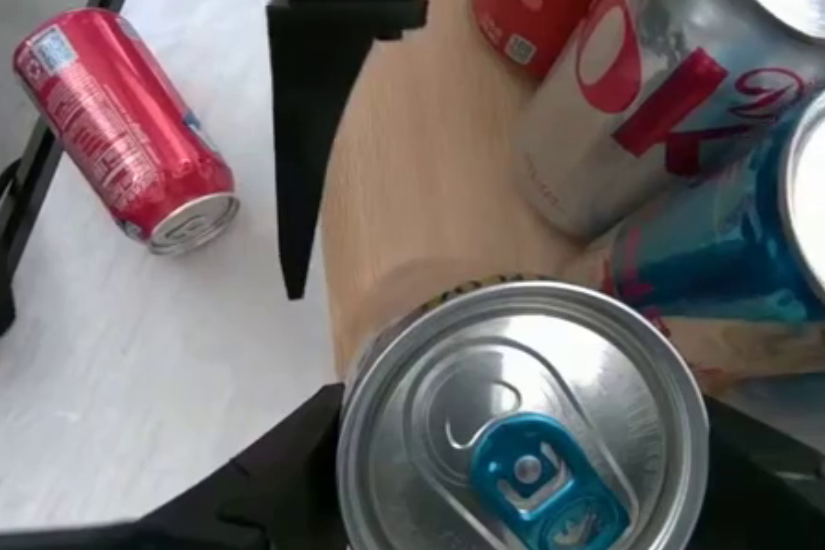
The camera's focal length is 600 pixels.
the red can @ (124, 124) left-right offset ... 0.17 metres to the left.
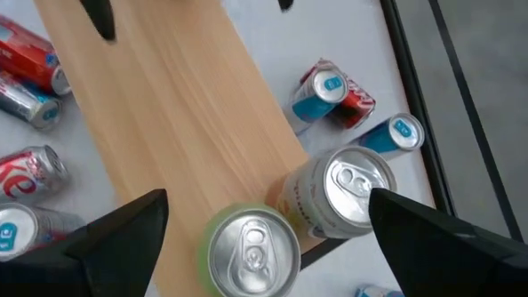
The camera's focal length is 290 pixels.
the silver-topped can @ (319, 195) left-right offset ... 0.04 metres to the right.
